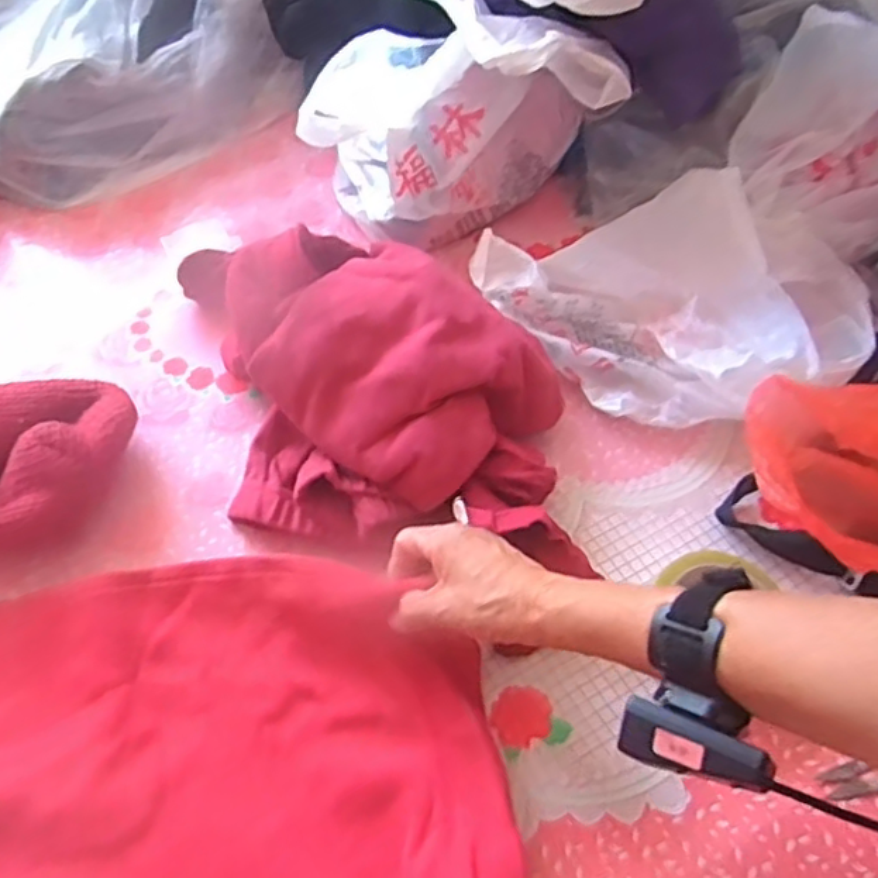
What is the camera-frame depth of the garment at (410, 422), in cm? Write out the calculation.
Edges: (179, 266), (593, 573)
Real size across the line of sight ≈ 41.3 cm
Size in the image = sqrt((593 - 179)^2 + (573 - 266)^2) = 515 px
Focal length ≈ 800 px
Depth = focal length * real size / size in the image = 800 * 41.3 / 515 = 64.2 cm
